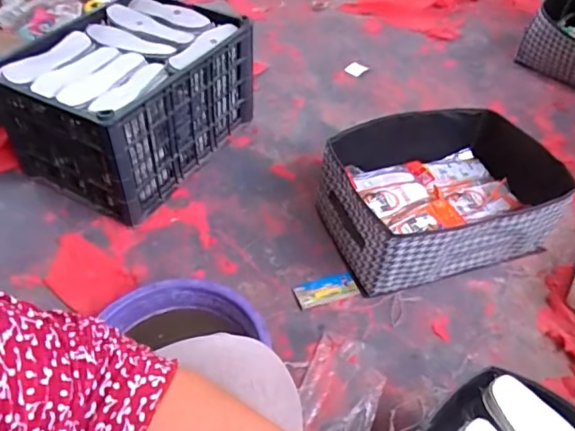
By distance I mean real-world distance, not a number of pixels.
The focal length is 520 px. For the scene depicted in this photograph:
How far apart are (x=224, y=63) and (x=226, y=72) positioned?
0.025 meters

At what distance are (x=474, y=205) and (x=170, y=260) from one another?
0.663m

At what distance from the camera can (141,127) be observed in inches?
40.82

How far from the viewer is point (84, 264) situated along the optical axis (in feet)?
3.585

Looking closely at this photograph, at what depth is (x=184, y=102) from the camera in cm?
113.0

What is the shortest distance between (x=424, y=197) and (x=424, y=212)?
5.8 centimetres

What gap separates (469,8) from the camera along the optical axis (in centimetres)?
202.8

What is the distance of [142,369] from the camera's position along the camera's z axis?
318mm

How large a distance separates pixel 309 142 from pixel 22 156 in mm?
702

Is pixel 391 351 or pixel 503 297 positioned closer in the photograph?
pixel 391 351

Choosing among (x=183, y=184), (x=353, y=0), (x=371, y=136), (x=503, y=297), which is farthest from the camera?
(x=353, y=0)

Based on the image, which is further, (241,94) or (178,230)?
(241,94)

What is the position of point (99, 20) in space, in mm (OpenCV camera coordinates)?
(-468, -487, 1290)

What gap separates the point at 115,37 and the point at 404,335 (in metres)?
0.955

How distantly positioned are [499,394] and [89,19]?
1.216 meters

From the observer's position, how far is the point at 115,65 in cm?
114.2

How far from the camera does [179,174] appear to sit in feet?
4.076

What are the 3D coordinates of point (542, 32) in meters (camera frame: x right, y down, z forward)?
(0.782, -0.561, 1.595)

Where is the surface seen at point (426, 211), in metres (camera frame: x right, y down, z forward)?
(0.288, -0.008, 1.075)

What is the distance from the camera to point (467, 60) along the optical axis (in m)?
1.661

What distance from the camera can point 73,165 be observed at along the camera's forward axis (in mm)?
1137

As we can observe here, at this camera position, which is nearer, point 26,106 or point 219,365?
point 219,365

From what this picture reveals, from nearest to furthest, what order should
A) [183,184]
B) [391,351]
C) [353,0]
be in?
[391,351], [183,184], [353,0]
